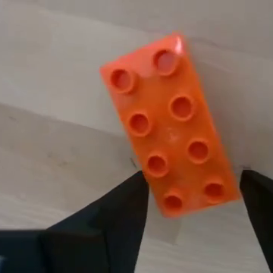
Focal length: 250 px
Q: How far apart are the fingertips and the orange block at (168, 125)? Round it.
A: About 3 centimeters straight-line.
